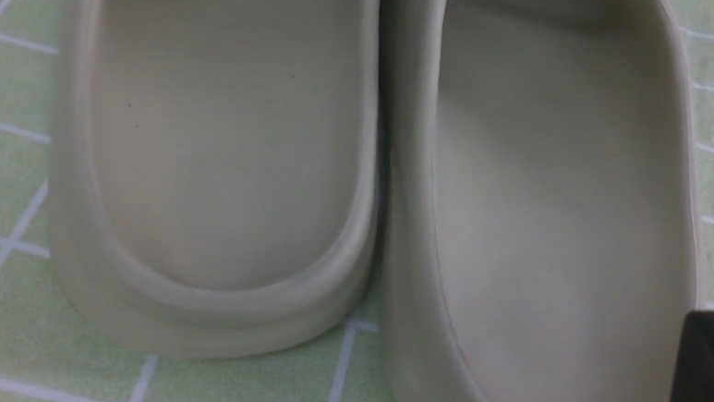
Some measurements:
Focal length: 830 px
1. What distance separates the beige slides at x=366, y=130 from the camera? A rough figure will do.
It's about 24 centimetres away.
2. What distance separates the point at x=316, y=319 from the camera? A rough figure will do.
It's about 22 centimetres away.
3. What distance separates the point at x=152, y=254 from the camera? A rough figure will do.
It's about 21 centimetres away.
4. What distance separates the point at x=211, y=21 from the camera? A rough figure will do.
It's about 29 centimetres away.
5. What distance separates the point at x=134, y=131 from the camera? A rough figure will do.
It's about 24 centimetres away.
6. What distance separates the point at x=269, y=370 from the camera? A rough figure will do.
It's about 22 centimetres away.
